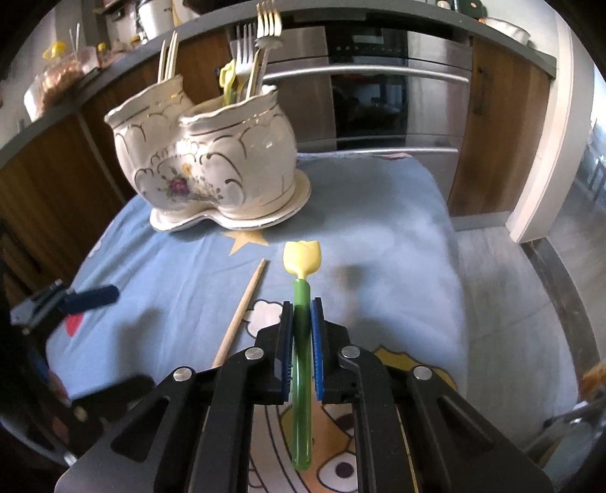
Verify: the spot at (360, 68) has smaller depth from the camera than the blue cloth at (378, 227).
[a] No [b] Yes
[a]

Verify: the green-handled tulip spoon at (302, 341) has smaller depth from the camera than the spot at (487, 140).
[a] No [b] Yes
[b]

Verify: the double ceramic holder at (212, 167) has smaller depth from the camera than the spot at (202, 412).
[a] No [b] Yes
[a]

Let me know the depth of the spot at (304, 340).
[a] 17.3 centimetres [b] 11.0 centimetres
[b]

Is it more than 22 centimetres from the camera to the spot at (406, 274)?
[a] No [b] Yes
[a]

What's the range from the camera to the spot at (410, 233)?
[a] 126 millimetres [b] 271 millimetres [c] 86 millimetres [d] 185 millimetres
[d]

